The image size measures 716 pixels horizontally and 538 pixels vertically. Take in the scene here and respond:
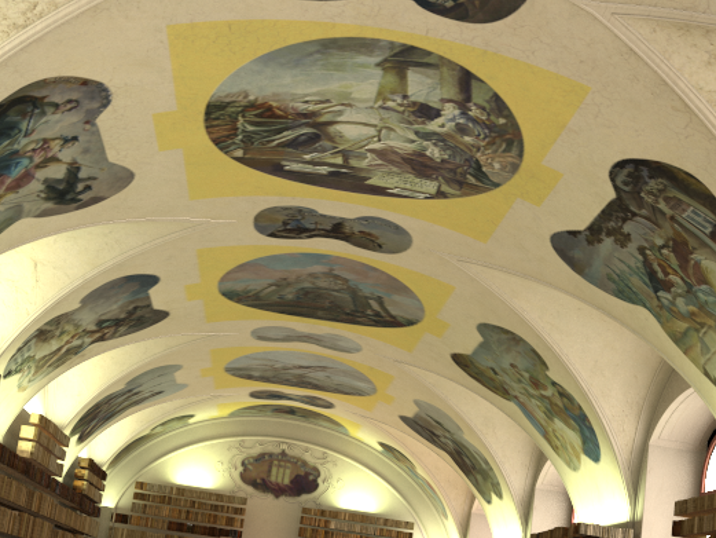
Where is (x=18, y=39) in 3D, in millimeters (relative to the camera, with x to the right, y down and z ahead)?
(-3211, -2167, 11506)

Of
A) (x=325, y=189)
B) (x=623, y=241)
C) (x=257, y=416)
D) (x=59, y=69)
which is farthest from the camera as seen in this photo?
(x=257, y=416)

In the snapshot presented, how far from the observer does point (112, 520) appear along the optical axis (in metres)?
35.3

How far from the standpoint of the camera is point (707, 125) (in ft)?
38.8

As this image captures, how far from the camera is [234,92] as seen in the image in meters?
13.8

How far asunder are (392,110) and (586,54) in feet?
9.66

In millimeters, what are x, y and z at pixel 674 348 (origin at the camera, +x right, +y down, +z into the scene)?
(4111, 1052, 16171)

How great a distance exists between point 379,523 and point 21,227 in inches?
881

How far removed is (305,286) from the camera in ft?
72.5

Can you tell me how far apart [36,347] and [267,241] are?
4.73 metres

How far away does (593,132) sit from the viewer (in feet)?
43.0

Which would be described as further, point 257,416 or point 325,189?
point 257,416

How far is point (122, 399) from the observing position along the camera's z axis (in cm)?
2925

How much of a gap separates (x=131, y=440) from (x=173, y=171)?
2053 centimetres

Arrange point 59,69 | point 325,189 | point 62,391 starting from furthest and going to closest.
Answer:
1. point 62,391
2. point 325,189
3. point 59,69

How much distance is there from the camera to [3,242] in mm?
15928

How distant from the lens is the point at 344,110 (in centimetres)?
1430

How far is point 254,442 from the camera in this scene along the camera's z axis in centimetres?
3717

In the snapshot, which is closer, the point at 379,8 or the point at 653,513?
the point at 379,8

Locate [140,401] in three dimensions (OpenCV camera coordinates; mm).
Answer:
(-5520, 3348, 30560)

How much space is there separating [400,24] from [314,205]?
19.1ft

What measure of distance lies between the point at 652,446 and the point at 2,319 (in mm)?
10777

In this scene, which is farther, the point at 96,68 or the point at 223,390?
the point at 223,390
